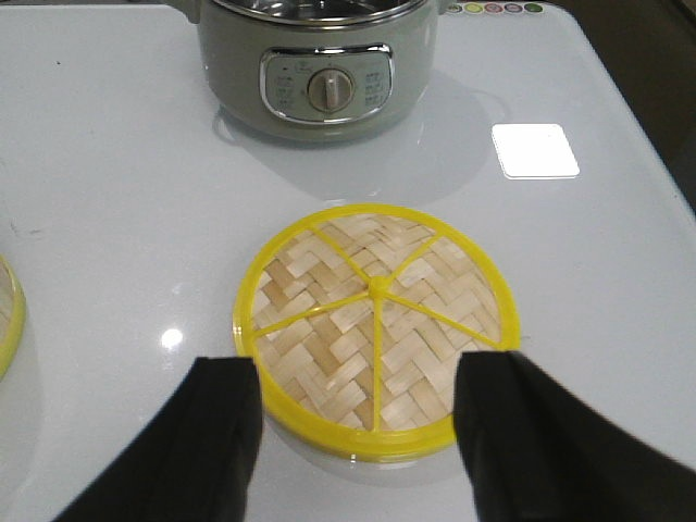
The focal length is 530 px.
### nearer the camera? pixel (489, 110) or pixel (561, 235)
Pixel (561, 235).

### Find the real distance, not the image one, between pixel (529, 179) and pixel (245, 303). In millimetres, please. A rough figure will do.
About 310 millimeters.

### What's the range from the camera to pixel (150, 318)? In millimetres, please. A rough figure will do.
About 427 millimeters.

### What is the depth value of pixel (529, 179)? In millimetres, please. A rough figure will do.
About 538 millimeters.

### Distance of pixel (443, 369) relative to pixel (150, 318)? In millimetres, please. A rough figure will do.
About 231 millimeters.

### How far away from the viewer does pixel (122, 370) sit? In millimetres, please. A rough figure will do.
About 399 millimeters.

